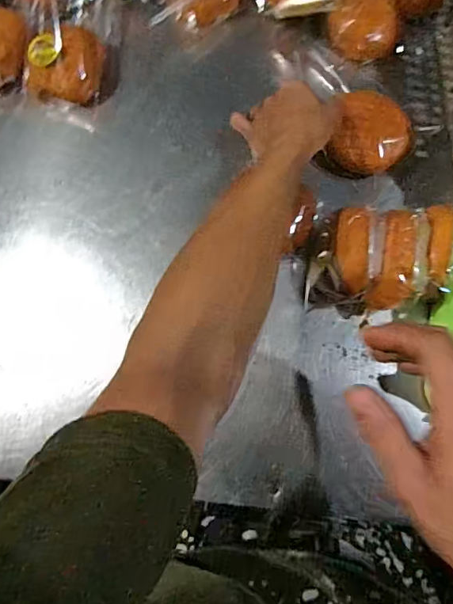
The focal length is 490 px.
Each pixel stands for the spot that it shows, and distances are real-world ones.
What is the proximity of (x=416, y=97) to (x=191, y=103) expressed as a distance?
27.0cm

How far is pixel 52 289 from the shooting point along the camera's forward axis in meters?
0.55

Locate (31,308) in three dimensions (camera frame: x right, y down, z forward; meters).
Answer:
(-0.204, 0.004, 0.542)

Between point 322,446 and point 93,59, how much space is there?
50.1 cm

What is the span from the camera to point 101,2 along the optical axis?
57.4 centimetres

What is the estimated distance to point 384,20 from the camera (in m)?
0.54

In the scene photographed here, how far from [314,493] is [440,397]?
0.27 m

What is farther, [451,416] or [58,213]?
[58,213]

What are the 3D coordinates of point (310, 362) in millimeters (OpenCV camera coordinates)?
(88, 61, 505)

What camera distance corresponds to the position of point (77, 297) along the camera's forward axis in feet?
1.78

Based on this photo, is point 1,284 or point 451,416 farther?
point 1,284

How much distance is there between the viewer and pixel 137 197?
0.56m

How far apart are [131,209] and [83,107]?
134mm

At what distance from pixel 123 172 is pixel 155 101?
0.10 metres

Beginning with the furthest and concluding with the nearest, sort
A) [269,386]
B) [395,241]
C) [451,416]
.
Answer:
[269,386] → [395,241] → [451,416]

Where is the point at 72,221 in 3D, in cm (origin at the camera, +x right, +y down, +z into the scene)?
(-17.0, -9.3, 55.7)

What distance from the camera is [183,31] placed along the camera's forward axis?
579 millimetres

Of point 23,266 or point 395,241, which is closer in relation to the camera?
point 395,241

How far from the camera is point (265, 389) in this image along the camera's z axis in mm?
510

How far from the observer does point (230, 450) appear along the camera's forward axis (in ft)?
1.64

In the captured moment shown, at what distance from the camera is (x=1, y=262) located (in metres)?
0.56

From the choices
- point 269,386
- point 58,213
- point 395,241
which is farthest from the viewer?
point 58,213

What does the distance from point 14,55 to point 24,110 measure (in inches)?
2.49
